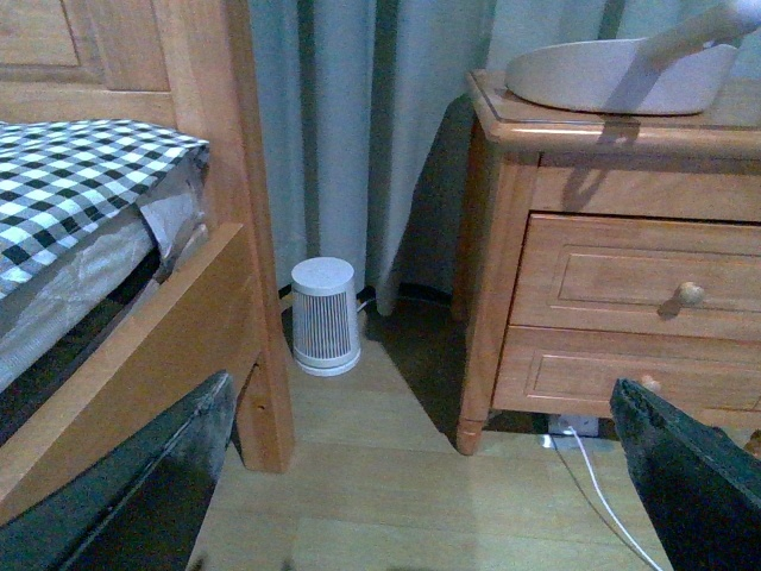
How much lateral travel brings the tool tip in line with the checked sheet at column 71, row 179? [centimetres] Left by 20.9 cm.
Would the gripper still be short of the checked sheet at column 71, row 179 after advancing 11 cm in the direction it points? Yes.
